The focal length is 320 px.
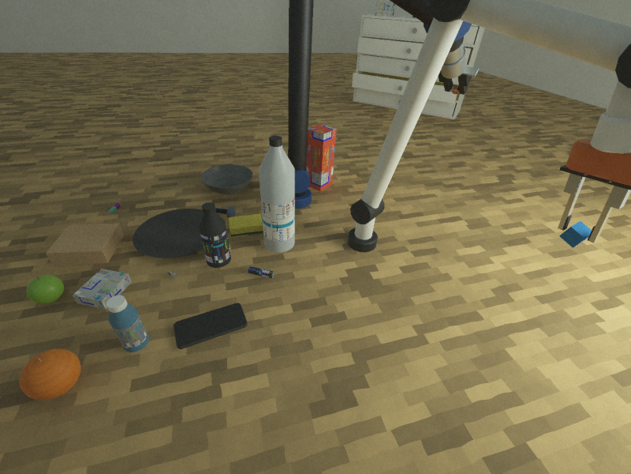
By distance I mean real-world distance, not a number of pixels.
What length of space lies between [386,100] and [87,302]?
197.4 cm

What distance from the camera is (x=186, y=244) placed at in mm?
898

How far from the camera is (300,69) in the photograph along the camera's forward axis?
2.747ft

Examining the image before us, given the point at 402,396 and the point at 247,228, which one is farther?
the point at 247,228

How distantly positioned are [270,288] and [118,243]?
0.47 metres

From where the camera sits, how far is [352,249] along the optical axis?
0.92 metres

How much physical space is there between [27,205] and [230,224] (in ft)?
2.28

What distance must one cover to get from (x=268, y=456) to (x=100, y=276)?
22.11 inches

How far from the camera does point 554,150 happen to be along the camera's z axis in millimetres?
1605

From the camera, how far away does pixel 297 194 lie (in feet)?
3.49

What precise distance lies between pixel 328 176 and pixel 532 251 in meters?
0.69

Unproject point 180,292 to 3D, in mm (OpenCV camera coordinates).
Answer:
(-324, 133, 761)

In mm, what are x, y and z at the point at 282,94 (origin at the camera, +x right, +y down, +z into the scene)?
(-234, -1017, 2268)

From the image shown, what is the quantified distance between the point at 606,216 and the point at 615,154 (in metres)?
0.10

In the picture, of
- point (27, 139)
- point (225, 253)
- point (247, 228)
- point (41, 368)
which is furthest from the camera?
point (27, 139)

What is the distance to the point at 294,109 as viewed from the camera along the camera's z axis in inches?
35.41

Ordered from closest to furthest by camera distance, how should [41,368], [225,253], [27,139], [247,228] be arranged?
[41,368], [225,253], [247,228], [27,139]

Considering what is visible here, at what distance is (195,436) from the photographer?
1.701ft

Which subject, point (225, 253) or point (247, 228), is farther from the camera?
point (247, 228)

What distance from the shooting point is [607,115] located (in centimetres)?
45.5

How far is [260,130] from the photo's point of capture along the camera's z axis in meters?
1.66

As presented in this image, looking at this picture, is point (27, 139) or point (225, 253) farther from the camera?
point (27, 139)

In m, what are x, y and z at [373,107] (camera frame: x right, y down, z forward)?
(0.384, -0.859, 2.103)
